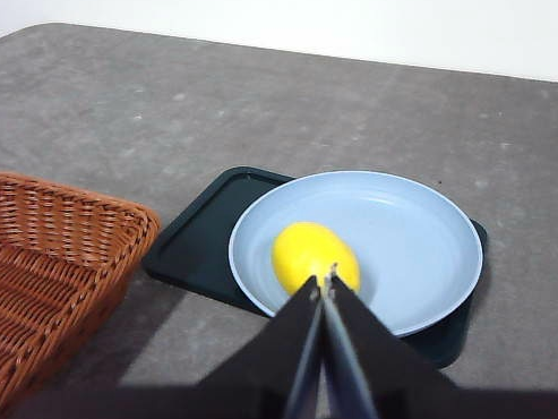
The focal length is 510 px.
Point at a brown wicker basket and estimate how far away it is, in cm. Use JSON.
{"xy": [20, 259], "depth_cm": 43.5}
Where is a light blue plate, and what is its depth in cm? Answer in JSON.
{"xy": [428, 225], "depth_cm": 44.5}
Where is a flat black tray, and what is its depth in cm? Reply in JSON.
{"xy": [196, 237], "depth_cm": 45.8}
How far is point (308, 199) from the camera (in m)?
0.47
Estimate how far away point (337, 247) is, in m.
0.37
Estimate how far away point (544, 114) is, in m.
0.64
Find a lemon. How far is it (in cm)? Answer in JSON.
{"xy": [306, 253], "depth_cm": 35.9}
